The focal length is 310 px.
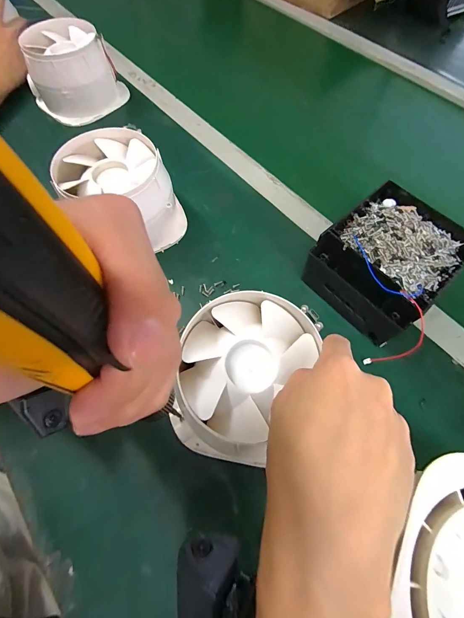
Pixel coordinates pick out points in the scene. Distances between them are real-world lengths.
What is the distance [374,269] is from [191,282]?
7.90 inches

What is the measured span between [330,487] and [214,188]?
1.290ft

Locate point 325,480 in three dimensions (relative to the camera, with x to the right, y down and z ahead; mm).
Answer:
(40, 72, 147)

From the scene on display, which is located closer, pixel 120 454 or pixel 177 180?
pixel 120 454

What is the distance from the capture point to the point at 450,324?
35.4 cm

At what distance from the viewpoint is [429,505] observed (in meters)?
0.209

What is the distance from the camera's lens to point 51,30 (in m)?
0.451

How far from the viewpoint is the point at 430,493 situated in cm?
21.1

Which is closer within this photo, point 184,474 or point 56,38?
point 184,474

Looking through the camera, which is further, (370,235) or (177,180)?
(177,180)

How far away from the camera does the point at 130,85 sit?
518 millimetres

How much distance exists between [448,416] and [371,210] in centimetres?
22.1

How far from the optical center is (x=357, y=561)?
135 millimetres

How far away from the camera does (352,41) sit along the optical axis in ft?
2.040

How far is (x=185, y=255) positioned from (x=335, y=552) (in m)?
0.318

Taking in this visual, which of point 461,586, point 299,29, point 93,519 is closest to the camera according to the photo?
point 461,586

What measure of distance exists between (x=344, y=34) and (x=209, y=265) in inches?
26.95

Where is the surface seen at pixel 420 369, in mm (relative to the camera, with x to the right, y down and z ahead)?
(197, 58, 335)

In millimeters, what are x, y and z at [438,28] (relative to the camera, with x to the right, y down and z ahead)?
(473, -646, 615)

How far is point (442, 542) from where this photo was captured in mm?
205

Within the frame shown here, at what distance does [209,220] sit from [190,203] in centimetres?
4.3

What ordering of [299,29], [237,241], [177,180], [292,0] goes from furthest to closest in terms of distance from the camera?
[299,29], [292,0], [177,180], [237,241]

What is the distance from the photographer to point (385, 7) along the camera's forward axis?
24.03 inches
